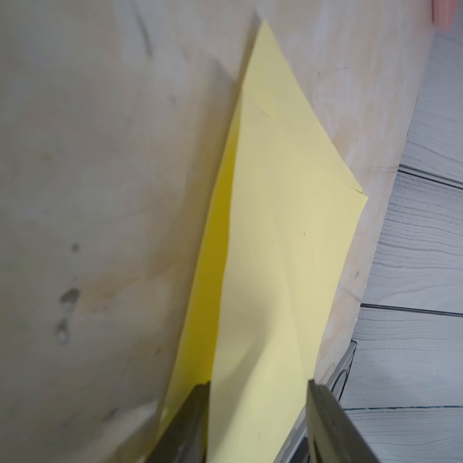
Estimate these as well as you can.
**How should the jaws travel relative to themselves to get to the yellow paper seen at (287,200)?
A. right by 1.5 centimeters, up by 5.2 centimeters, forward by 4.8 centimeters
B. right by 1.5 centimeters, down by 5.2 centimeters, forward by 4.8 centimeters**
A. right by 1.5 centimeters, up by 5.2 centimeters, forward by 4.8 centimeters

